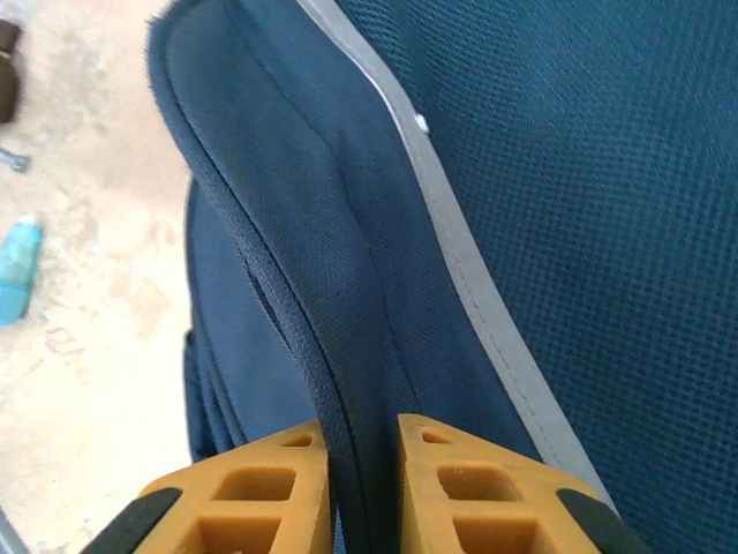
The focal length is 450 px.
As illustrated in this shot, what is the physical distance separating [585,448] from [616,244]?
6.2cm

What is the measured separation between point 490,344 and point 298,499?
9.6 centimetres

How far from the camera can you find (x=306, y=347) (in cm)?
7.7

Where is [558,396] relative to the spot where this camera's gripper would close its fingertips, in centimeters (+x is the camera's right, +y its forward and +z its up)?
(5.7, 4.5, -0.2)

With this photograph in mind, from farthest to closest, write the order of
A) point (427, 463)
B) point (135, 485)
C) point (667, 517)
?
point (135, 485) → point (667, 517) → point (427, 463)

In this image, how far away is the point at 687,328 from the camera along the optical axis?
12.7 cm

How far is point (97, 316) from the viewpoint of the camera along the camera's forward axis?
343mm

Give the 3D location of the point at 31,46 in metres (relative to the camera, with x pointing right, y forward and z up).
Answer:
(-0.348, 0.457, 0.234)

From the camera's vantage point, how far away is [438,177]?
0.510ft

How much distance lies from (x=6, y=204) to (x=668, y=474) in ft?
1.79

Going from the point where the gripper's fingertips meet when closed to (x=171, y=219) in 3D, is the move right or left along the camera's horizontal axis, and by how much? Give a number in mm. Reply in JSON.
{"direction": "left", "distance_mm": 146}

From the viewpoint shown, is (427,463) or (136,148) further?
(136,148)

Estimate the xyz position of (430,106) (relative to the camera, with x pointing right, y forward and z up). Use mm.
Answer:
(21, 158, 59)

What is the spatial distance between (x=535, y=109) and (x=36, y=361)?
414 mm

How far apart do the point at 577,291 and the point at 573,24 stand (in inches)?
3.55

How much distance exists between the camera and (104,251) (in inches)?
13.91

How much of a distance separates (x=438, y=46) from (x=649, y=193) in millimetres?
86

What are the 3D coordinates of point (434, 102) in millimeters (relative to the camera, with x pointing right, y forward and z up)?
(22, 158, 61)

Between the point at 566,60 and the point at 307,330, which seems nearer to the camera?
the point at 307,330

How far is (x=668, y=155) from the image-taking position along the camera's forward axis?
13.4 centimetres

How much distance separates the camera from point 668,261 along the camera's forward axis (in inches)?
5.13

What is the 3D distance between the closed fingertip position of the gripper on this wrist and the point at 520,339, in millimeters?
69

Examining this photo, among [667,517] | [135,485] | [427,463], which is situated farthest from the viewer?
[135,485]

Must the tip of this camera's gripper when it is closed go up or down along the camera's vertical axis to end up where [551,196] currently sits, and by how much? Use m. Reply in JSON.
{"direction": "up", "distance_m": 0.061}

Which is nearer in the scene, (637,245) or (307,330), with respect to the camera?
(307,330)

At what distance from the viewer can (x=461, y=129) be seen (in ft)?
0.51

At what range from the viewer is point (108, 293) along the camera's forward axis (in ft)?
1.12
